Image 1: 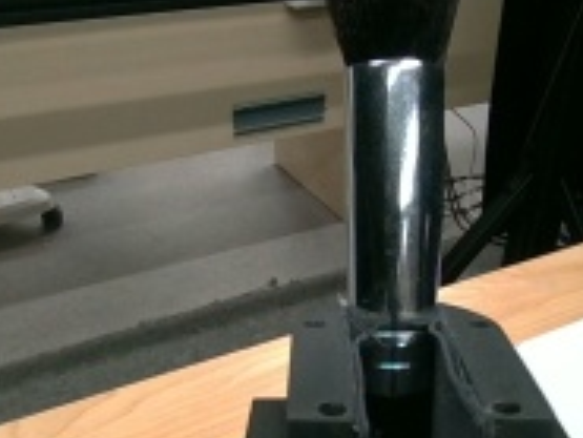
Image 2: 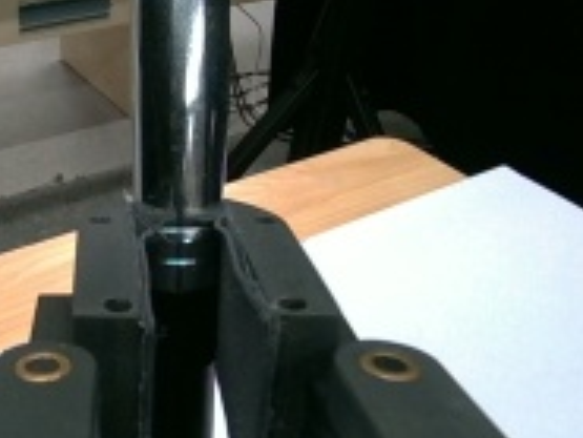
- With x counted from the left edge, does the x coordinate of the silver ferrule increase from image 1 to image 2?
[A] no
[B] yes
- A
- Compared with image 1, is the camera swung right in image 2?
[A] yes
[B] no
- A
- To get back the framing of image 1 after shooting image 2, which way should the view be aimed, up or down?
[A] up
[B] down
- A
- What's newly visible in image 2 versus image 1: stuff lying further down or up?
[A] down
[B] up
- A
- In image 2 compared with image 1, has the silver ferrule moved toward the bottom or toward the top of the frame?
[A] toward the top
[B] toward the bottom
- A
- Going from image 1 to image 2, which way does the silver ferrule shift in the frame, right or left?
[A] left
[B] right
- A
